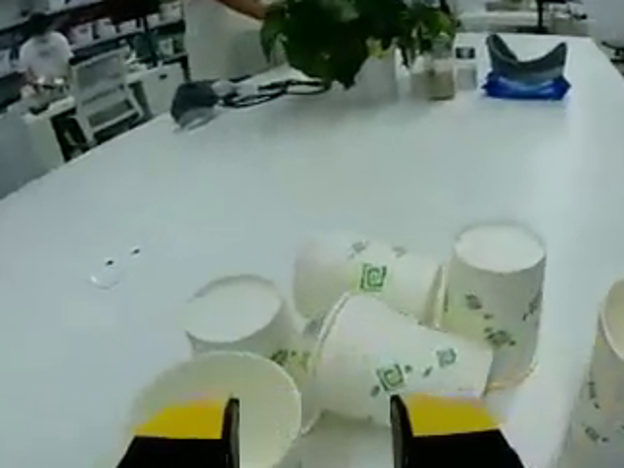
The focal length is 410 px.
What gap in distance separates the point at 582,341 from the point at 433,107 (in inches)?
22.96

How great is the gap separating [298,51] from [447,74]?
0.300 meters

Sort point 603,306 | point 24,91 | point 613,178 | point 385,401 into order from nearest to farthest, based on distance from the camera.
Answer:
point 603,306 → point 385,401 → point 613,178 → point 24,91

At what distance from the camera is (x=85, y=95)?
2387 millimetres

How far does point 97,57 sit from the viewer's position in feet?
7.923

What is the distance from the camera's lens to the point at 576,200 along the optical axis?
1.217 ft

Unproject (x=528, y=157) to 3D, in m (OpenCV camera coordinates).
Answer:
(0.283, -0.096, 0.474)

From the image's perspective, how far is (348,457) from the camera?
0.205m

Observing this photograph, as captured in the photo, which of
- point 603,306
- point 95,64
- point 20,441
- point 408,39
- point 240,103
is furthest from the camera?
point 95,64

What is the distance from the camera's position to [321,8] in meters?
0.627

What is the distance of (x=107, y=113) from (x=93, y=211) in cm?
239.8

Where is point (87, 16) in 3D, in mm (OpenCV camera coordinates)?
(-2914, -2752, 4149)

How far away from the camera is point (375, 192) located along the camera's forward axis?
466 millimetres

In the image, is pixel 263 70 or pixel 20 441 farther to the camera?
pixel 263 70

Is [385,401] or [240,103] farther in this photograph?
[240,103]

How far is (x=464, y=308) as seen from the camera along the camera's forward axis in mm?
210

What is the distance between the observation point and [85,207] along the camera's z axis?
23.43 inches

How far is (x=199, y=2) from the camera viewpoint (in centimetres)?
127.4

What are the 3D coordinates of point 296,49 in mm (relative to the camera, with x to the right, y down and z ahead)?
(-31, -361, 745)

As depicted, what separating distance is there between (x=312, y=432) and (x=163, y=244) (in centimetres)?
29.9

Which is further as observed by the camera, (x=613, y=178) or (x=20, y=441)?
(x=613, y=178)

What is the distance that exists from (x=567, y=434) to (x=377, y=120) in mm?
604

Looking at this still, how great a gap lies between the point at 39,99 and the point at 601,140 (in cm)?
360.3
